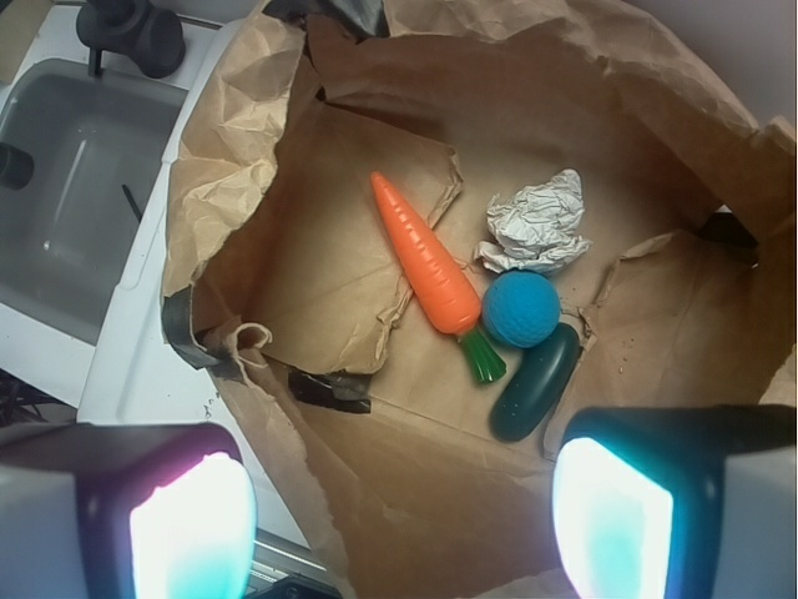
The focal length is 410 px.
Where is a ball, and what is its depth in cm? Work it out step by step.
Pixel: (520, 310)
Opposite edges: (483, 310), (560, 310)
Size in pixels = 560 - 483 = 77 px
Physical size: about 3.7 cm
Depth = focal length * physical size / size in pixels = 410 * 3.7 / 77 = 19.7 cm
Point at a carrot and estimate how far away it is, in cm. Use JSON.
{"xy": [429, 260], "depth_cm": 20.6}
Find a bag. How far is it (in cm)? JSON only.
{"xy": [336, 411], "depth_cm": 22.8}
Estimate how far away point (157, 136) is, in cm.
33.7
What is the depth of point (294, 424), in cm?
11.3
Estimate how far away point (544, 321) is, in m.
0.199
